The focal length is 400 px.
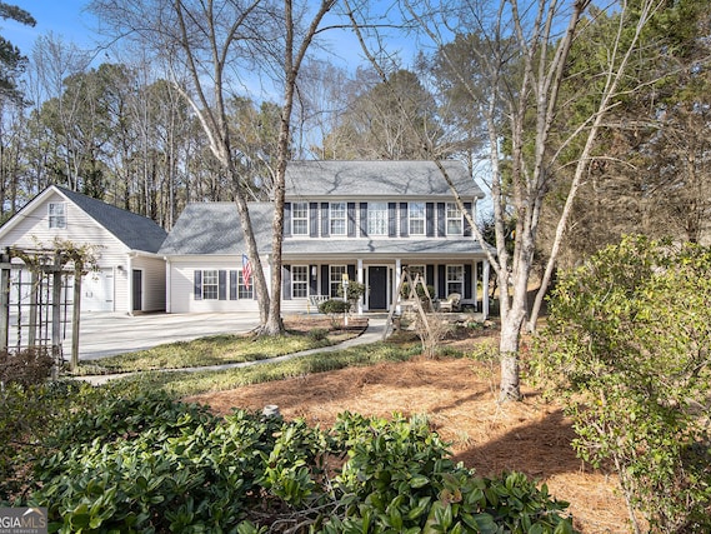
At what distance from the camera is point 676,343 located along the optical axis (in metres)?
2.26

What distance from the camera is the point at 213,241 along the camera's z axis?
2029cm

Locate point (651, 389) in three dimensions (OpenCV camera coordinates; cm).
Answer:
(172, 71, 228)

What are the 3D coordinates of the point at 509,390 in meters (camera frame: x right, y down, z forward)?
(1.89, 1.51, 4.86)

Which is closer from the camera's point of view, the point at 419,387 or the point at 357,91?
the point at 419,387

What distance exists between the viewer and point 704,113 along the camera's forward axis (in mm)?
10202

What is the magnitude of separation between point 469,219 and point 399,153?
2195 centimetres

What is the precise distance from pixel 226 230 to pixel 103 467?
801 inches

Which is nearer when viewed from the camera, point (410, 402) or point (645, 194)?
point (410, 402)

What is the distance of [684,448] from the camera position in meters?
2.16

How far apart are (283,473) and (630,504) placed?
203 cm

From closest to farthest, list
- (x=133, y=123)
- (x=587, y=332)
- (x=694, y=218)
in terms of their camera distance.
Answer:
(x=587, y=332)
(x=694, y=218)
(x=133, y=123)

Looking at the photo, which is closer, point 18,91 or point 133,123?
point 18,91

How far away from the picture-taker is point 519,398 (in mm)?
4871

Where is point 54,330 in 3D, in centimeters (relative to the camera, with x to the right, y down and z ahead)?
(-541, 115, 739)

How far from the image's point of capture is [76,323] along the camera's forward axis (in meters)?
7.89

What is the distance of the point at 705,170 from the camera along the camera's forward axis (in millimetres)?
9920

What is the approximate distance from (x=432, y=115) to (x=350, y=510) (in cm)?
1065

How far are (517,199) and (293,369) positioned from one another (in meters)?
4.57

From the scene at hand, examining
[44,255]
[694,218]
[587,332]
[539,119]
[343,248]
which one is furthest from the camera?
[343,248]

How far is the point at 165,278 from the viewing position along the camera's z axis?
21757 mm

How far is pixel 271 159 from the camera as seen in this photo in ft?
85.5

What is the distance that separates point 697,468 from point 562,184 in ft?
45.0
